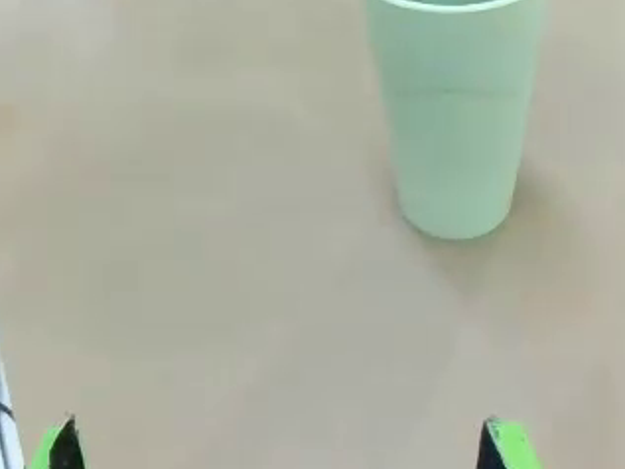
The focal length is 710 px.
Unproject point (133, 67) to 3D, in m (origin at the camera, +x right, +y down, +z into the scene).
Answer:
(-0.142, -0.133, 0.550)

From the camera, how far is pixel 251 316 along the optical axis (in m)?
0.384

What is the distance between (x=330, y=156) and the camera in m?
0.454

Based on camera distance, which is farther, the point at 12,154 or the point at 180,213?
the point at 12,154

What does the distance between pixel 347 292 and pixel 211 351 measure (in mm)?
79

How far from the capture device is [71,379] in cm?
37.4

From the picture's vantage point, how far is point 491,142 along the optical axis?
333 mm

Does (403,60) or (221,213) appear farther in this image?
(221,213)

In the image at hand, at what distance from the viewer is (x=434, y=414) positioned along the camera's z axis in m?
0.334

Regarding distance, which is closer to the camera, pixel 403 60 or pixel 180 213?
pixel 403 60

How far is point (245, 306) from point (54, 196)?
0.173 metres

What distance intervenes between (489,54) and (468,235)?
132 mm

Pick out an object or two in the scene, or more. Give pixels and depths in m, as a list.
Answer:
- cup (450,77): 0.298 m

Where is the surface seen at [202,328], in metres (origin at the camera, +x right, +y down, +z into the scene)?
(-0.060, 0.051, 0.384)

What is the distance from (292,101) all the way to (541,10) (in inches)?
9.22

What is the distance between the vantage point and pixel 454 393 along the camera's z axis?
0.339m

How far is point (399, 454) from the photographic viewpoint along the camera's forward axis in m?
0.324

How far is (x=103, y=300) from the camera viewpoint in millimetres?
405
